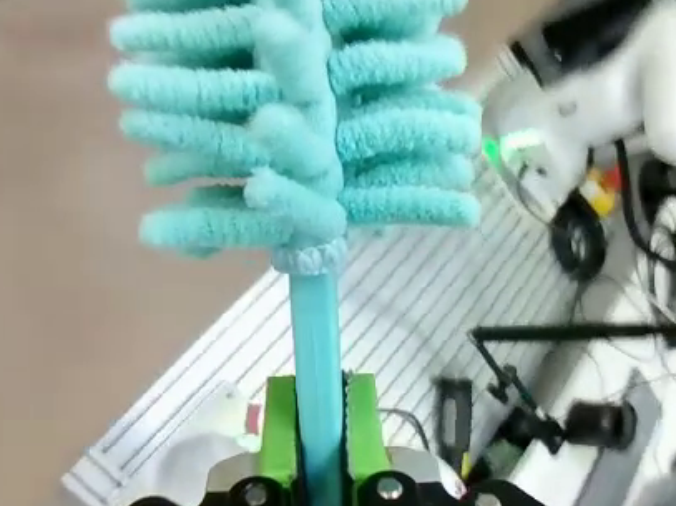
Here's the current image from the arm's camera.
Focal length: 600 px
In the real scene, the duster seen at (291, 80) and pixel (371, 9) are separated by 0.8 in, point to point.
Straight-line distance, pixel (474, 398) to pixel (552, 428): 5.7 in.
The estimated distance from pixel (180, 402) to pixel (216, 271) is 7.9 in.
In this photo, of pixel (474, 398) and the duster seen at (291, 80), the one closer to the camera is the duster seen at (291, 80).
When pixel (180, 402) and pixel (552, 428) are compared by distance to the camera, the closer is pixel (180, 402).
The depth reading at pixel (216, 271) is 24.8 in.
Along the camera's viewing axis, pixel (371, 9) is 3.9 in out.
